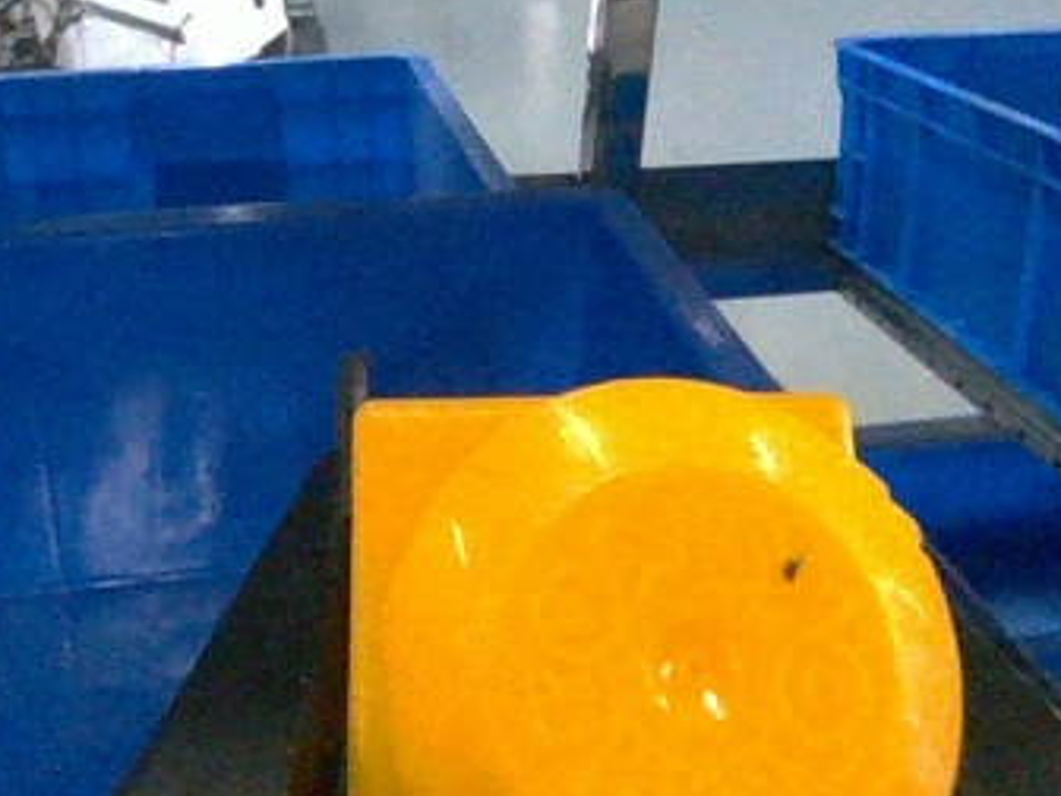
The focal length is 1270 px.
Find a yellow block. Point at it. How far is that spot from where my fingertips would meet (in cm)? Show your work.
Where the fingertips would meet: at (553, 506), depth ~ 10.0 cm
Yellow block: at (648, 680), depth ~ 6.2 cm
Ahead = object depth - fingertip depth = 6.2 - 10.0 = -3.8 cm
Right of the fingertips ~ 0.1 cm
Down from the fingertips ~ 0.0 cm
Straight-line distance = sqrt(ahead**2 + right**2 + down**2) = sqrt((-3.8)**2 + 0.1**2 + 0.0**2) = 3.8 cm
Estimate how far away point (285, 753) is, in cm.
6.2
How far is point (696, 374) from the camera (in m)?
0.431
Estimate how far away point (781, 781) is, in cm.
6.0
